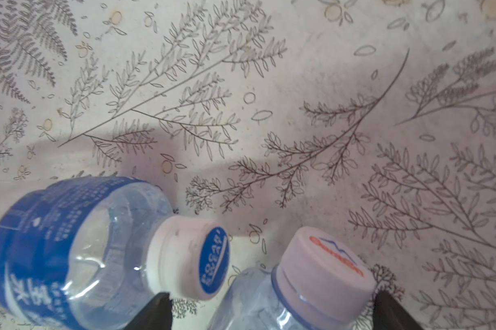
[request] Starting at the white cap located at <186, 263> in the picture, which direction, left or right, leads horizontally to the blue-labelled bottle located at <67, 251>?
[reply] left
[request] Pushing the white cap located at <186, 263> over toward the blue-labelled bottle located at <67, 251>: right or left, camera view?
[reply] left
